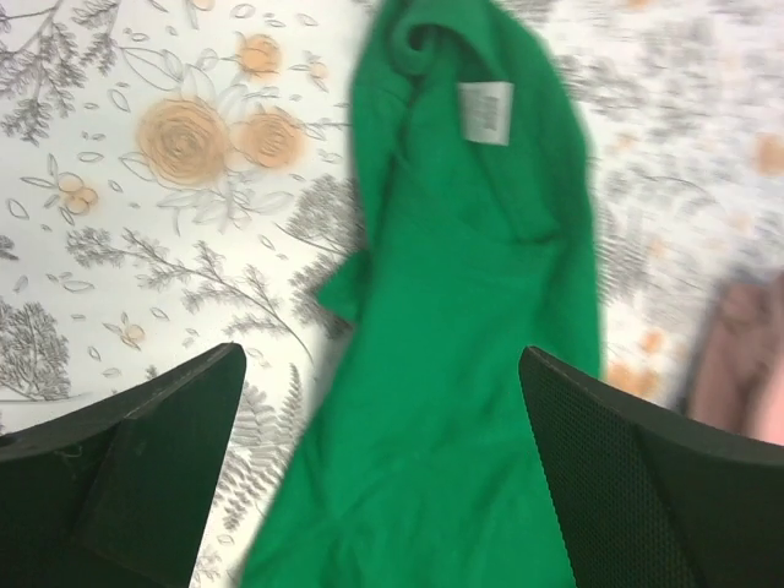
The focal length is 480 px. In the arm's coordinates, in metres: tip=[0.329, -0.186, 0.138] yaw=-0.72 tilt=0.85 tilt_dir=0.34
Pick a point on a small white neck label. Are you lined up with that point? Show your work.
Small white neck label: pixel (485, 101)
Spot straight below the gripper: (268, 300)
Offset right in the image ≈ 0.107 m
Offset up in the image ≈ 0.105 m
Image right, in the arm's axes = (cos(yaw), sin(yaw)) = (cos(-0.72), sin(-0.72)) = (0.752, -0.659)
Image up, in the arm's axes = (-sin(yaw), cos(yaw)) = (0.659, 0.752)
Move = offset right × image right + offset up × image up = 0.107 × (0.752, -0.659) + 0.105 × (0.659, 0.752) = (0.150, 0.008) m
Target = tip + move = (0.329, -0.186) + (0.150, 0.008) = (0.479, -0.178) m
Length of the move = √(0.150² + 0.008²) = 0.150 m
Lined up (within 0.02 m)? 0.150 ≥ 0.02, so no
